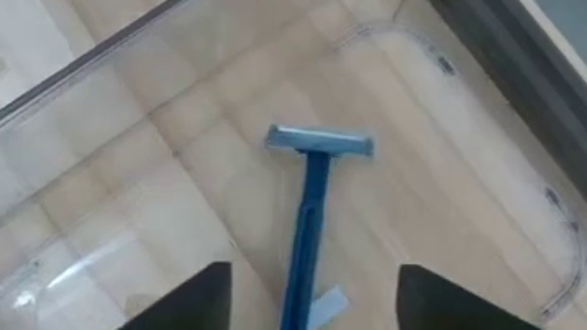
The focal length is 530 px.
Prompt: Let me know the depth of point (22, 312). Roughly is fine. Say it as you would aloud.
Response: one hundred ninety-seven millimetres

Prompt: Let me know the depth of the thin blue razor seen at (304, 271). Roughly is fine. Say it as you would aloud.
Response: two hundred millimetres

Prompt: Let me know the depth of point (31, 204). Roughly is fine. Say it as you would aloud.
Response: two hundred six millimetres

